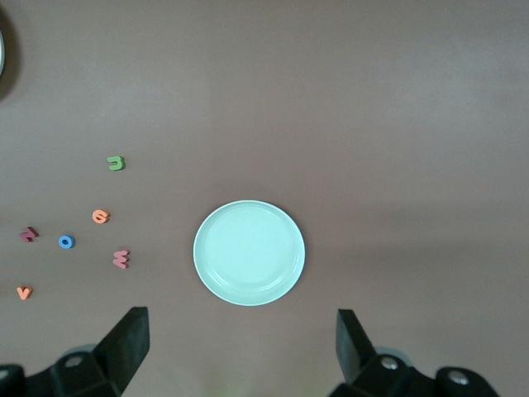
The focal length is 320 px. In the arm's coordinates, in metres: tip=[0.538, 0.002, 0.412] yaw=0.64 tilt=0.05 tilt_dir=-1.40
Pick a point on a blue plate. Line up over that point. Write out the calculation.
Blue plate: pixel (249, 250)
Where the gripper would land: (263, 195)
Error right in the image ≈ -0.027 m
Error up in the image ≈ -0.100 m
Image right, in the arm's axes = (cos(yaw), sin(yaw)) = (cos(0.64), sin(0.64)) = (0.802, 0.597)
Image up, in the arm's axes = (-sin(yaw), cos(yaw)) = (-0.597, 0.802)
Move = error right × image right + error up × image up = -0.027 × (0.802, 0.597) + (-0.100) × (-0.597, 0.802) = (0.038, -0.096) m
New position = tip + move = (0.538, 0.002) + (0.038, -0.096) = (0.576, -0.094) m
Distance to move = √(0.038² + (-0.096)²) = 0.103 m
Already lined up (within 0.02 m)? 0.103 ≥ 0.02, so no
